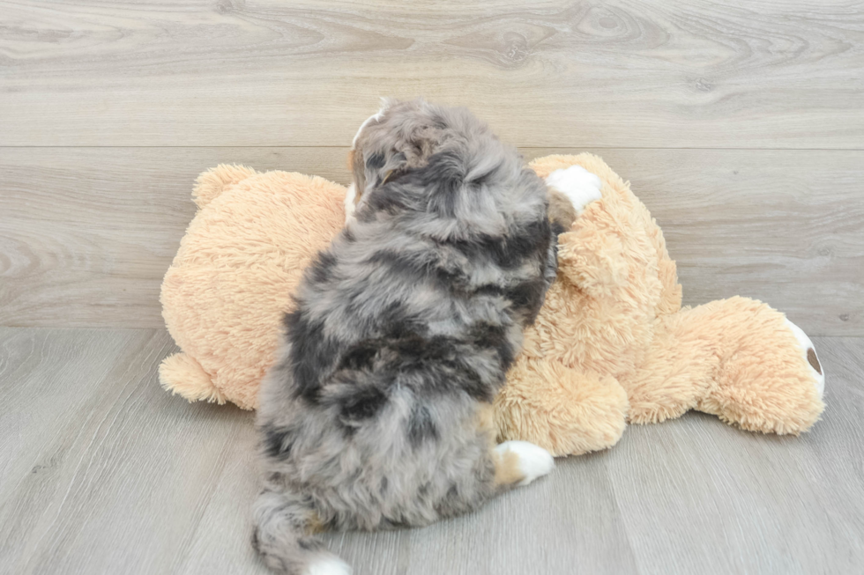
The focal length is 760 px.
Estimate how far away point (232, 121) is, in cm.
78.8
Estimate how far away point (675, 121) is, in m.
0.769
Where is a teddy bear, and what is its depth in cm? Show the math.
Position in the image: (566, 350)
Endpoints: (175, 265), (820, 365)
Apparent span = √((820 - 175)² + (365 - 265)²) = 653 px
Physical span ≈ 60.0 cm
Depth = focal length · physical span / apparent span = 760 · 60.0 / 653 = 69.8 cm
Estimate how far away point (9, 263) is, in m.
0.873
